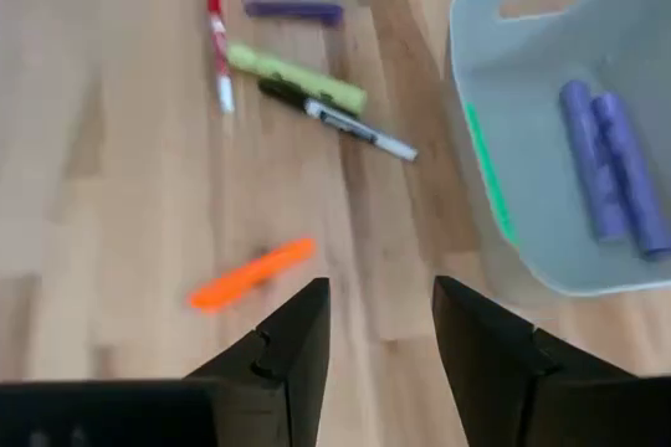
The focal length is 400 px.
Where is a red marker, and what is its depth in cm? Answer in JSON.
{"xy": [225, 91], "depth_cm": 31.6}
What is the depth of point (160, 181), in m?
0.300
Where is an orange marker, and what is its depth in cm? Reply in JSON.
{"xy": [223, 291], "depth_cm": 26.1}
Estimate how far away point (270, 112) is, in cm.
31.7
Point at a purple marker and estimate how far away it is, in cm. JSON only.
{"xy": [595, 174], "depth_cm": 26.5}
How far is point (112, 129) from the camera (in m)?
0.318
